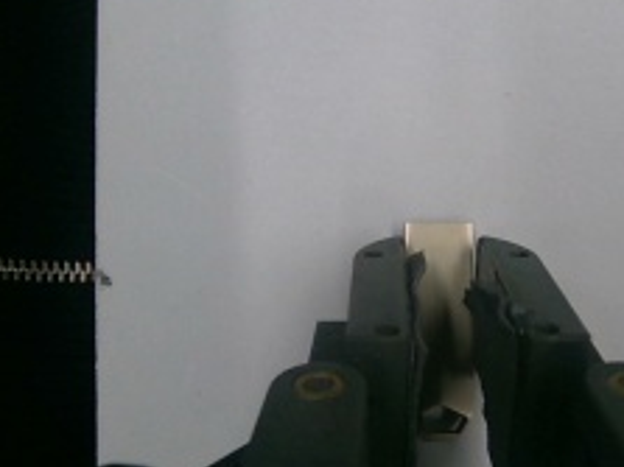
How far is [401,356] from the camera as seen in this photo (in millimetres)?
72

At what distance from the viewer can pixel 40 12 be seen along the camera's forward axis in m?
0.125

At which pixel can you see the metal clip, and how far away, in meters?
(440, 250), 0.095 meters

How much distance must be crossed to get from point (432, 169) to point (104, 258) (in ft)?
0.205

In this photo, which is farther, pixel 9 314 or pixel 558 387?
pixel 9 314

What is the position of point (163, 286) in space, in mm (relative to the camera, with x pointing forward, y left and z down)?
(115, 26, 10)

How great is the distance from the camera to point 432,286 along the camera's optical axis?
0.089 metres

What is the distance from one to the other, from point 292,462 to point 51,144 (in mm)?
89

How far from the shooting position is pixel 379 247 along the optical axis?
0.353ft

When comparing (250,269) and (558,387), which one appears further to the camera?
(250,269)

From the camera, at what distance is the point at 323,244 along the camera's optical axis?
0.112 m

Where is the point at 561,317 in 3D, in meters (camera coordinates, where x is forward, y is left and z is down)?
(0.071, -0.030, 0.010)

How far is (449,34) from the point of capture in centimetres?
11.5

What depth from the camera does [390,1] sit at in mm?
117

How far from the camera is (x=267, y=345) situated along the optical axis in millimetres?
111

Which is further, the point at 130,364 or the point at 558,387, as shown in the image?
the point at 130,364

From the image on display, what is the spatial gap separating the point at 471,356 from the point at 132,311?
63 millimetres
